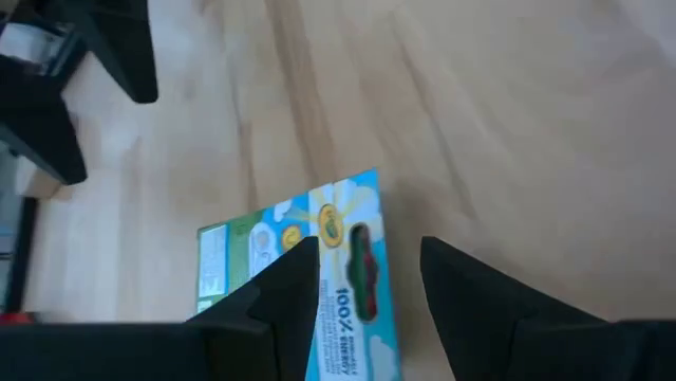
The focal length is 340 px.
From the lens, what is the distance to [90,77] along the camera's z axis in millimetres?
509

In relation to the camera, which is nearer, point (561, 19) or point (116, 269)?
point (561, 19)

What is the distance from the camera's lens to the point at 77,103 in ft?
1.713

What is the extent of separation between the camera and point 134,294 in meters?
0.275

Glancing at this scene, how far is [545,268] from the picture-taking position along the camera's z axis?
0.350 ft

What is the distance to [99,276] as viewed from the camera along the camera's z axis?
1.075ft

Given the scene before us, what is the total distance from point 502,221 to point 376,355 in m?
0.061

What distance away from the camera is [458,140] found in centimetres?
13.3

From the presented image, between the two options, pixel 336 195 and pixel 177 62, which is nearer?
pixel 336 195

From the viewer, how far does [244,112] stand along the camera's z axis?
0.757ft

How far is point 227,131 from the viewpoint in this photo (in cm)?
23.9

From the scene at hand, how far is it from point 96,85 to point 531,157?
0.562m

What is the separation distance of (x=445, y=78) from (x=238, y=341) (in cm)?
13.2

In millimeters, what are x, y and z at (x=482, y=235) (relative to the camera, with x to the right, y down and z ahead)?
(50, 15, 121)

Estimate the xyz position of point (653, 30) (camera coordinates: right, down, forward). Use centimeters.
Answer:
(9.4, -4.9, 10.3)

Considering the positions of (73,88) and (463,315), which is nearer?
(463,315)

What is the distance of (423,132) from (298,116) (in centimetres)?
8.0

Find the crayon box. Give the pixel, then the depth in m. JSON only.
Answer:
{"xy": [338, 266], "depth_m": 0.121}
